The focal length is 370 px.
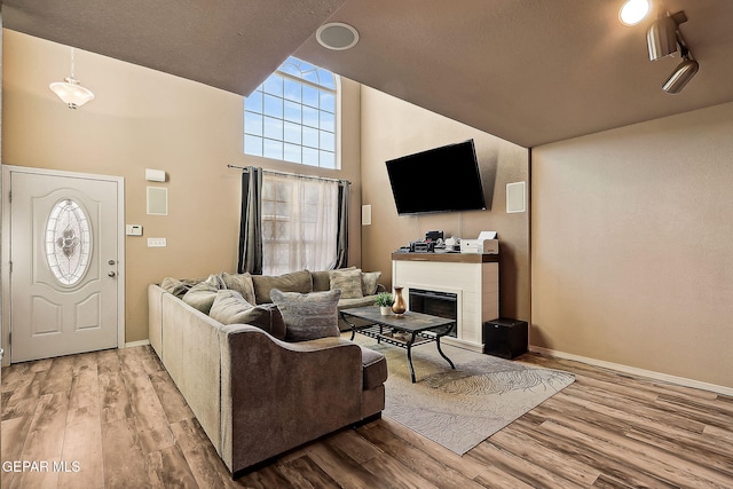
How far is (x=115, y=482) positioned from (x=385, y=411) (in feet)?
5.38

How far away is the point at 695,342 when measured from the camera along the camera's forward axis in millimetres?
3156

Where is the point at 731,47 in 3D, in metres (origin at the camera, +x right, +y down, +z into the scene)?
(2.12, -1.15, 2.16)

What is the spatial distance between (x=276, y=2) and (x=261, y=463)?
229 centimetres

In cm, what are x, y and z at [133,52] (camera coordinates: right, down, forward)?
(-121, -100, 193)

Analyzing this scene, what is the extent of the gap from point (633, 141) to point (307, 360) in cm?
352

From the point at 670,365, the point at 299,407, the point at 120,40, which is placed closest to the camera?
the point at 120,40

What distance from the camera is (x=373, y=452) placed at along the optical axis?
2195 millimetres

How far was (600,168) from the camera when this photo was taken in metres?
3.67

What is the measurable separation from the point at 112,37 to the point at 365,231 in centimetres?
492

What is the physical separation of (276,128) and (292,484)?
496cm

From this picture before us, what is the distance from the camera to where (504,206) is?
14.7 feet

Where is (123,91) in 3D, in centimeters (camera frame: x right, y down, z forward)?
(-287, -181, 438)

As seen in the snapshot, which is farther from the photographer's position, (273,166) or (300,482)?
(273,166)

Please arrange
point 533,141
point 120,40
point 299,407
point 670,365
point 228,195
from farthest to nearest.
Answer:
point 228,195
point 533,141
point 670,365
point 299,407
point 120,40

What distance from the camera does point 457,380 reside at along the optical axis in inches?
129

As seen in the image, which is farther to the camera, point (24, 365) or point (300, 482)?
point (24, 365)

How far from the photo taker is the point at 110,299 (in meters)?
4.29

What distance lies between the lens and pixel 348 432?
244 cm

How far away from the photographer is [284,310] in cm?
257

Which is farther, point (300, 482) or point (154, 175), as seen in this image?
point (154, 175)

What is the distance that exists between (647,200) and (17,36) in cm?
649

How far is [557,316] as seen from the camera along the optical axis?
402 centimetres
